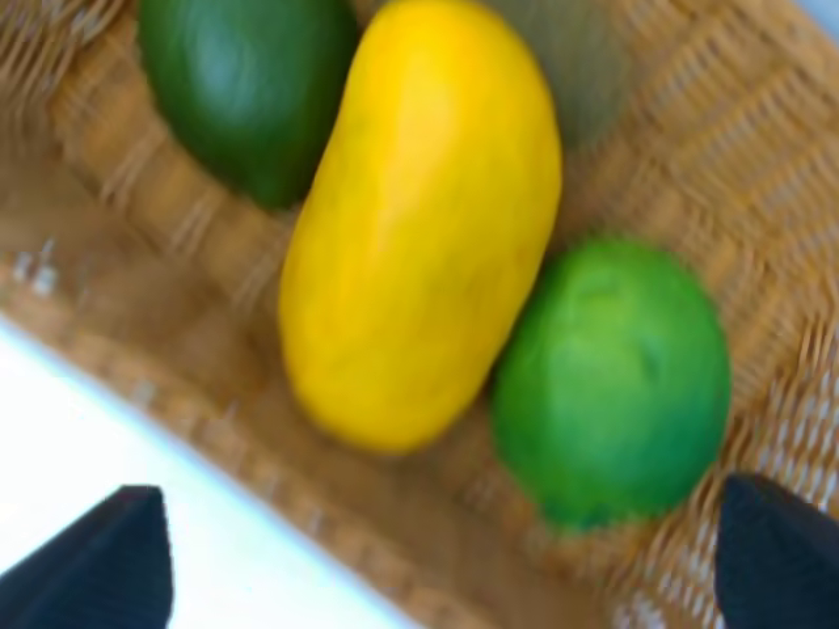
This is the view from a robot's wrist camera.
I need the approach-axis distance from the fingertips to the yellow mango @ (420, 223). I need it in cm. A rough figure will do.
Around 8 cm
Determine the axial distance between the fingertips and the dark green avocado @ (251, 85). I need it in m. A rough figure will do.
Around 0.10 m
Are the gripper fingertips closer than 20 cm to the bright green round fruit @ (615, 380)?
Yes
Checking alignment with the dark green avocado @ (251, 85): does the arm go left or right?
Left
